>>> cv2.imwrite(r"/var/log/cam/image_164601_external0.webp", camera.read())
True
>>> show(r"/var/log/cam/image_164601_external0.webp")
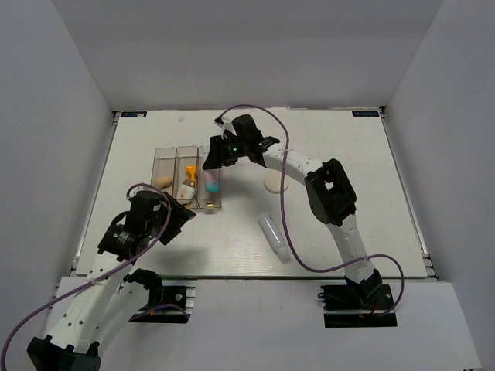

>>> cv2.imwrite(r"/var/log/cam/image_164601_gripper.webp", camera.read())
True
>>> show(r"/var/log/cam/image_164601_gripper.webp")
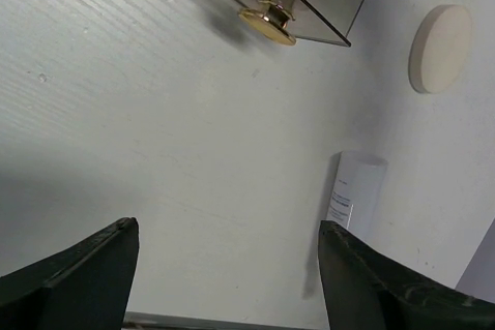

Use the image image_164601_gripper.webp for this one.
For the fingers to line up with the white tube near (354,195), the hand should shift 11cm to the right.
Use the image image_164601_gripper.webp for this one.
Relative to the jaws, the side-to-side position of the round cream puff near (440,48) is 20cm to the right.
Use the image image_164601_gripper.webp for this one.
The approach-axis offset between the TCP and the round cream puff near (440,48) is 28cm.
